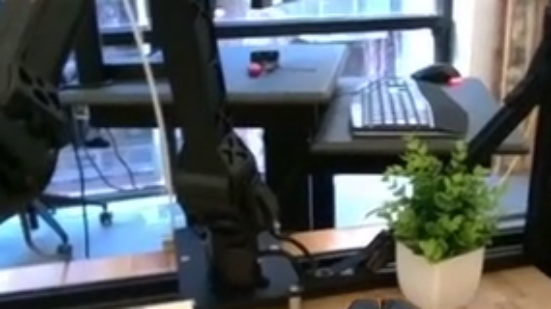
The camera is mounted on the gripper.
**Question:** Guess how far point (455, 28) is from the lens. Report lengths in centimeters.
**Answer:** 356.5

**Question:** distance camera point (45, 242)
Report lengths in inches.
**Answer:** 115.1

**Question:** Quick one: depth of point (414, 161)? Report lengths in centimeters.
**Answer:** 62.1

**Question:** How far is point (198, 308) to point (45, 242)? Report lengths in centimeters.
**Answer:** 249.4

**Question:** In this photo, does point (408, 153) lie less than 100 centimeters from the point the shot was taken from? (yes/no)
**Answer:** yes

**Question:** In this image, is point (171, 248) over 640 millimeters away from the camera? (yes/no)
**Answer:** yes

